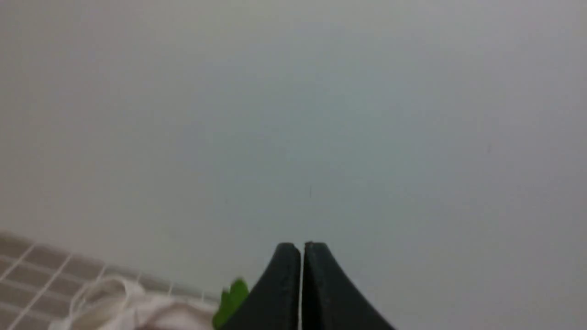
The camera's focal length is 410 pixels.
Prompt: What's the spatial distance between the surface at (264,291) and the bag at (119,307)? A rough figure will do.
Response: 36 centimeters

Prompt: Estimate how far from the lens the bag at (119,307) is. A rough figure will do.
Response: 39 centimeters

Prompt: Can you tell if the surface at (456,163) is more than 90 centimeters away from the camera?
Response: Nope

Prompt: So how far away from us is the surface at (317,29) in this picture? A rough figure will do.
Response: 44 centimeters

Prompt: Could you estimate how far the surface at (467,89) is from the camera? A rough figure will do.
Response: 46 centimeters

Prompt: Checking: how far is the surface at (275,69) from the surface at (317,29)? A rough figure will do.
Response: 6 centimeters

